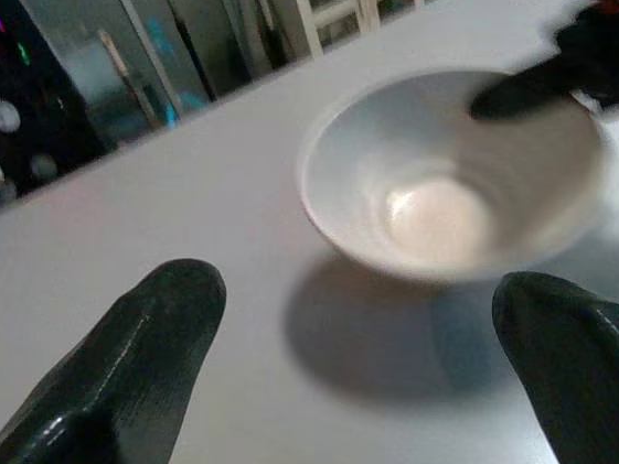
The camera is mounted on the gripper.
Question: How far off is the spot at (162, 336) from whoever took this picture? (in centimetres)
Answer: around 7.3cm

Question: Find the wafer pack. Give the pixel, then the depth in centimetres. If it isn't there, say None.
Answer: None

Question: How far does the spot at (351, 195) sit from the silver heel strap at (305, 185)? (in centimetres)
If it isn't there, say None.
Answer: None

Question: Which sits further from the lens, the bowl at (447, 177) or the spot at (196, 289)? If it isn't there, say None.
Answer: the bowl at (447, 177)

